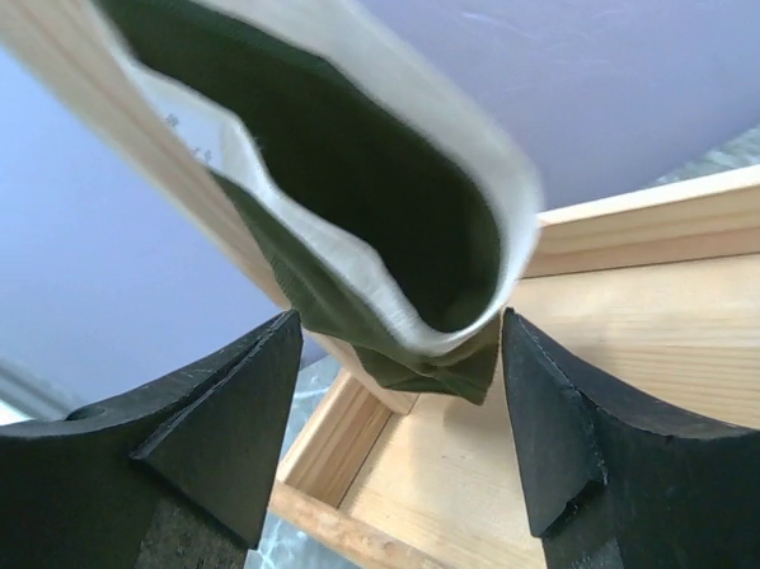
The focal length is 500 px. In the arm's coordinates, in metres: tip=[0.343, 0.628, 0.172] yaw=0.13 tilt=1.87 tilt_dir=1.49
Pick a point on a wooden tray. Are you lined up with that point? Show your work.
Wooden tray: pixel (661, 328)
Spot straight below the gripper: (398, 323)
Offset right in the image: about 0.068 m
Offset up in the image: about 0.100 m
Image right, in the arm's axes = (cos(yaw), sin(yaw)) = (cos(0.13), sin(0.13)) = (0.992, 0.130)
Image up, in the arm's axes = (-sin(yaw), cos(yaw)) = (-0.130, 0.992)
Move = offset right * image right + offset up * image up = 0.068 * (0.992, 0.130) + 0.100 * (-0.130, 0.992) = (0.054, 0.108) m
New position = tip + move = (0.343, 0.628) + (0.054, 0.108) = (0.397, 0.736) m
Distance to move = sqrt(0.054^2 + 0.108^2) = 0.121 m
Lined up (within 0.02 m)? 0.121 >= 0.02, so no
